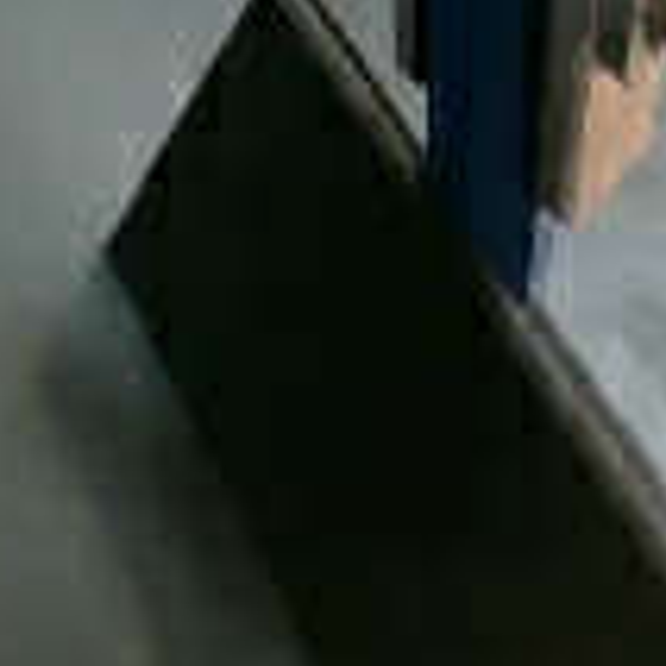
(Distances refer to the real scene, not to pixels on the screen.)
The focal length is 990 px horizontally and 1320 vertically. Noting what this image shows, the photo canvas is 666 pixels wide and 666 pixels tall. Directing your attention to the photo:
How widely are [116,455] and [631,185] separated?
0.317 m

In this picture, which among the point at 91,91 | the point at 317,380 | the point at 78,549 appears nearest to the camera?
the point at 78,549

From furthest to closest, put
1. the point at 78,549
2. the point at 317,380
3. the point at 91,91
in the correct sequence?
the point at 91,91 → the point at 317,380 → the point at 78,549

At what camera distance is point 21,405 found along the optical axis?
0.452ft

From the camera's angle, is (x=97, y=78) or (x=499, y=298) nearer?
(x=499, y=298)

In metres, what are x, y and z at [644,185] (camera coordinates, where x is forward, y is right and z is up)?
(0.413, 0.135, 0.048)

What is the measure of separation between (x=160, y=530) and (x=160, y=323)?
0.123 feet

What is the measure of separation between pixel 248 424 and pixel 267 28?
4.9 centimetres

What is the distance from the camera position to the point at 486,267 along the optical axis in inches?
5.53

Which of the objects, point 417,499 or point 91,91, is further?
point 91,91

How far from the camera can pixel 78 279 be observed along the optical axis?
168 millimetres

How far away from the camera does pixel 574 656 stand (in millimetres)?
125

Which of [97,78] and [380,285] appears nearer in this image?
[380,285]

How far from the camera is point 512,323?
0.442ft

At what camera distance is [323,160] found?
0.156 meters

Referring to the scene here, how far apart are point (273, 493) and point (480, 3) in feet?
0.214

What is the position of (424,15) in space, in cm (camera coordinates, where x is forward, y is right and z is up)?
(13.7, 1.3, 3.4)

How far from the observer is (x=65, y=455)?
138 millimetres

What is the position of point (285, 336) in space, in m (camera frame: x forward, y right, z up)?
(0.157, -0.007, 0.000)

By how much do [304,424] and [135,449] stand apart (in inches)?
0.98

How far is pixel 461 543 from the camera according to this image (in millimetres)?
136

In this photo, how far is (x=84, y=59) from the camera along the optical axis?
230 mm

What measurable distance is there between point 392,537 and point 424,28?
0.179 ft
